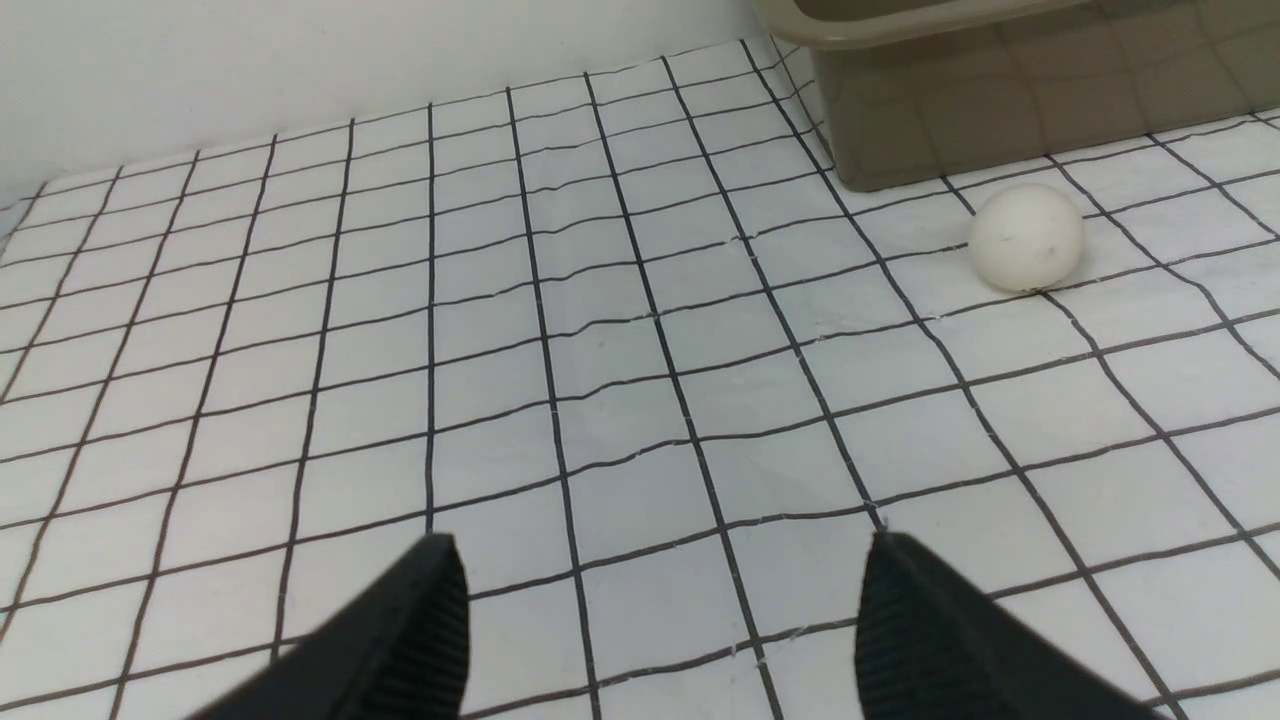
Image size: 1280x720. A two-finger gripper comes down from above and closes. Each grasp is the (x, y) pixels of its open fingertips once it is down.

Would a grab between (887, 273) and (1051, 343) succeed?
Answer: No

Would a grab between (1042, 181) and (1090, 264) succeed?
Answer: No

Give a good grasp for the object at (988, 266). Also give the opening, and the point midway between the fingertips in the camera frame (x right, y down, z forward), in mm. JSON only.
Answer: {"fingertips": [[944, 228], [1107, 290]], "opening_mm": 68, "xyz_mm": [147, -44, 353]}

